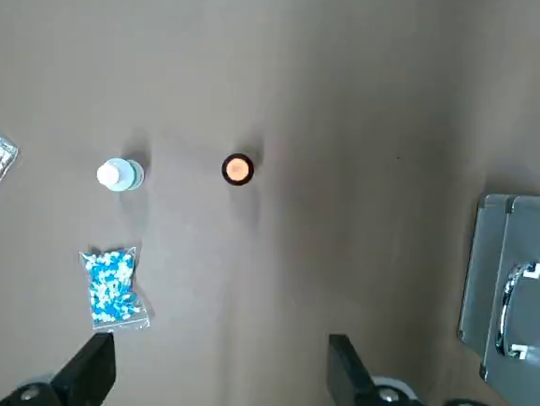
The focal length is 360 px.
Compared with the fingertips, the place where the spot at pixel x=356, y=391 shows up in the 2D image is lower.
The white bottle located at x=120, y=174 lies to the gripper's left.
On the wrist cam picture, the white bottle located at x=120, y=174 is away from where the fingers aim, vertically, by 72 millimetres up.
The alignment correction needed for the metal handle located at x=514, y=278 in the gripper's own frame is 291 millimetres right and 37 millimetres down.
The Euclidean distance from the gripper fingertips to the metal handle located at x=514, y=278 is 370 millimetres.
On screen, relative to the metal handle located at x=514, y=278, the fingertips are lower.
